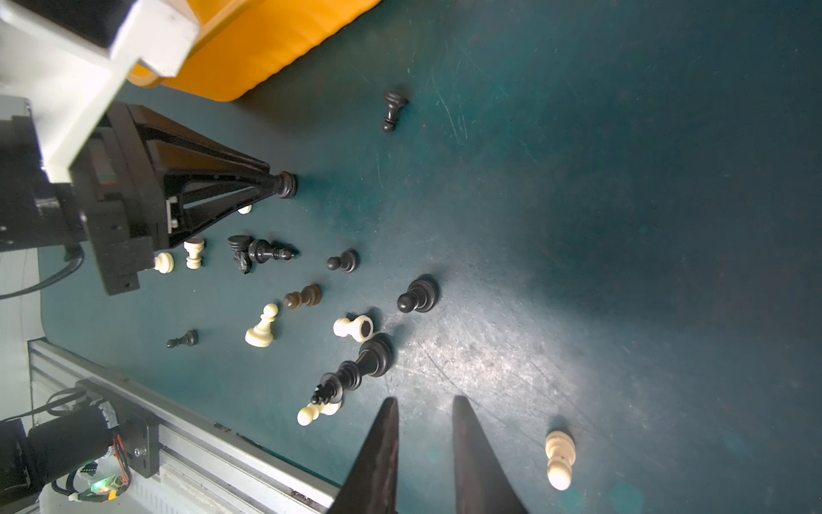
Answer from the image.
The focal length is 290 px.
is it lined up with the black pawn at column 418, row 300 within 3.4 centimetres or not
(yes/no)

yes

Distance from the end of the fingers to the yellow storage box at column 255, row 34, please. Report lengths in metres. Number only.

0.24

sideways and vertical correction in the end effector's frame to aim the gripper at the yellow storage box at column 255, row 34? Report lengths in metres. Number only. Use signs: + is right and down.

[-0.11, -0.12]

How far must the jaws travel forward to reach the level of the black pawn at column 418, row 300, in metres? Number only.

0.09

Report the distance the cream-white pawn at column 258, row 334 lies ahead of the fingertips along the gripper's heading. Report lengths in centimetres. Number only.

13

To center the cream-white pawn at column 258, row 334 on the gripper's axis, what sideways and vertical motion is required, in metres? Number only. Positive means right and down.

[-0.14, 0.08]

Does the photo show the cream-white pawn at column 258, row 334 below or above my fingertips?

above

